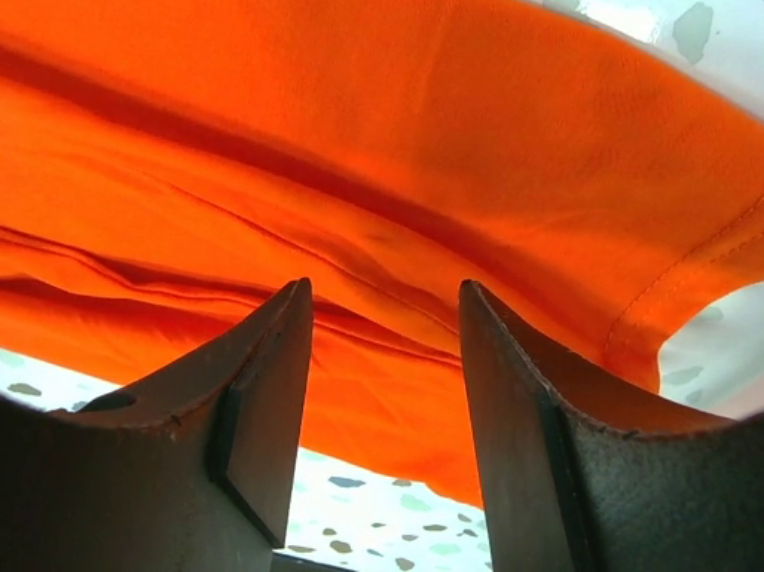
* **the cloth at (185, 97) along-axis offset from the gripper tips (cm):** 4.5
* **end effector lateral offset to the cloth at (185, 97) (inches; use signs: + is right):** -2.1
